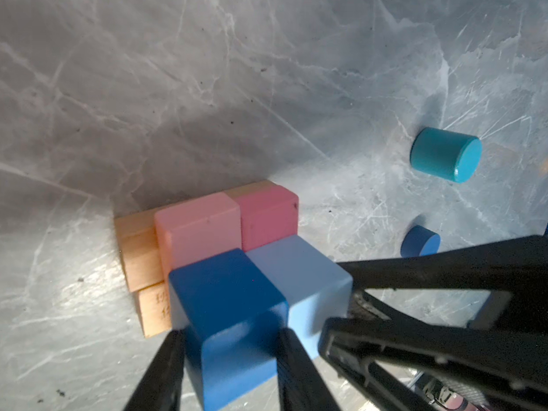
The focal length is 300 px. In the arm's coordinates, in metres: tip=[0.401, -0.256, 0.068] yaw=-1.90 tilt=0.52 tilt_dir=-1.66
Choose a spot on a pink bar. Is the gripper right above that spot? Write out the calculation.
Pink bar: pixel (196, 226)
Where the gripper would land: (229, 349)
Error right in the image ≈ 0.000 m
Error up in the image ≈ 0.030 m
Image right, in the arm's axes = (cos(yaw), sin(yaw)) = (cos(-1.90), sin(-1.90)) = (-0.323, -0.946)
Image up, in the arm's axes = (-sin(yaw), cos(yaw)) = (0.946, -0.323)
Move = error right * image right + error up * image up = 0.000 * (-0.323, -0.946) + 0.030 * (0.946, -0.323) = (0.028, -0.010) m
Goal = tip + move = (0.401, -0.256) + (0.028, -0.010) = (0.429, -0.266) m
Length of the move = sqrt(0.028^2 + (-0.010)^2) = 0.030 m
Lined up (within 0.02 m)? 0.030 >= 0.02, so no
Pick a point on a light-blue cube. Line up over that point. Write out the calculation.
Light-blue cube: pixel (313, 285)
Where the gripper would land: (229, 349)
Error right in the image ≈ 0.032 m
Error up in the image ≈ 0.013 m
Image right, in the arm's axes = (cos(yaw), sin(yaw)) = (cos(-1.90), sin(-1.90)) = (-0.323, -0.946)
Image up, in the arm's axes = (-sin(yaw), cos(yaw)) = (0.946, -0.323)
Move = error right * image right + error up * image up = 0.032 * (-0.323, -0.946) + 0.013 * (0.946, -0.323) = (0.002, -0.034) m
Goal = tip + move = (0.401, -0.256) + (0.002, -0.034) = (0.403, -0.290) m
Length of the move = sqrt(0.002^2 + (-0.034)^2) = 0.034 m
Already lined up (within 0.02 m)? 0.034 >= 0.02, so no
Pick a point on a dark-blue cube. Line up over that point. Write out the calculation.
Dark-blue cube: pixel (229, 306)
Where the gripper would land: (229, 349)
Error right in the image ≈ 0.000 m
Error up in the image ≈ 0.016 m
Image right, in the arm's axes = (cos(yaw), sin(yaw)) = (cos(-1.90), sin(-1.90)) = (-0.323, -0.946)
Image up, in the arm's axes = (-sin(yaw), cos(yaw)) = (0.946, -0.323)
Move = error right * image right + error up * image up = 0.000 * (-0.323, -0.946) + 0.016 * (0.946, -0.323) = (0.015, -0.005) m
Goal = tip + move = (0.401, -0.256) + (0.015, -0.005) = (0.416, -0.261) m
Length of the move = sqrt(0.015^2 + (-0.005)^2) = 0.016 m
Already lined up (within 0.02 m)? 0.016 < 0.02, so yes
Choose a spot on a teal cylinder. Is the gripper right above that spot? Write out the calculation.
Teal cylinder: pixel (445, 151)
Where the gripper would land: (229, 349)
Error right in the image ≈ 0.180 m
Error up in the image ≈ 0.030 m
Image right, in the arm's axes = (cos(yaw), sin(yaw)) = (cos(-1.90), sin(-1.90)) = (-0.323, -0.946)
Image up, in the arm's axes = (-sin(yaw), cos(yaw)) = (0.946, -0.323)
Move = error right * image right + error up * image up = 0.180 * (-0.323, -0.946) + 0.030 * (0.946, -0.323) = (-0.030, -0.180) m
Goal = tip + move = (0.401, -0.256) + (-0.030, -0.180) = (0.371, -0.436) m
Length of the move = sqrt((-0.030)^2 + (-0.180)^2) = 0.182 m
Lined up (within 0.02 m)? 0.182 >= 0.02, so no
